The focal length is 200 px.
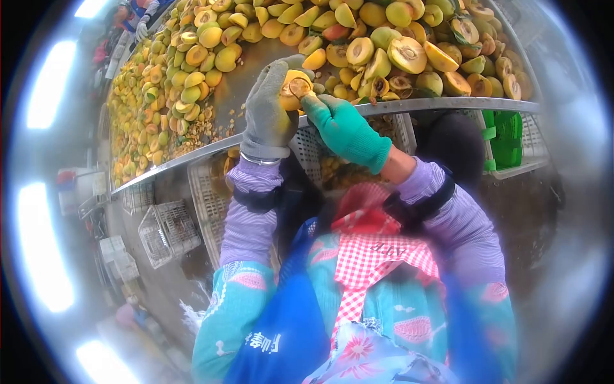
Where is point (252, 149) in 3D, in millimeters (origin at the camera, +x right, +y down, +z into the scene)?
(-85, -55, 250)

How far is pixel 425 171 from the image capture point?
8.61 inches

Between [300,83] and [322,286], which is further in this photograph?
[300,83]

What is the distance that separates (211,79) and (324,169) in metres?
0.536

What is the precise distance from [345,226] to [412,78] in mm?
319

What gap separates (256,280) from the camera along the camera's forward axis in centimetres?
24.6

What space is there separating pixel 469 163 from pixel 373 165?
17.6 centimetres

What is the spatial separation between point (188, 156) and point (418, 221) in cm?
57.3

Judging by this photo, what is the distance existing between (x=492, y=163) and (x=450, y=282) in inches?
15.28

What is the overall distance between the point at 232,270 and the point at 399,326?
23.1cm

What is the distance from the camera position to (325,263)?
24.1cm

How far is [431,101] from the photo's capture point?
266 mm

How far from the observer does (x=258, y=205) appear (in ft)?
0.965

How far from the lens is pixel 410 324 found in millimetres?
153

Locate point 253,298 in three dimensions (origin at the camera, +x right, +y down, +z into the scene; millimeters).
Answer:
(-79, 137, 213)

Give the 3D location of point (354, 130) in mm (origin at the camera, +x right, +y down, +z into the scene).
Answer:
(45, -70, 217)

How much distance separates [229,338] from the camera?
0.142 metres

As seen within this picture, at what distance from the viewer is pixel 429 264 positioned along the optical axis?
19.3 cm

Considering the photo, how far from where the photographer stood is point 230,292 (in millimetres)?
211
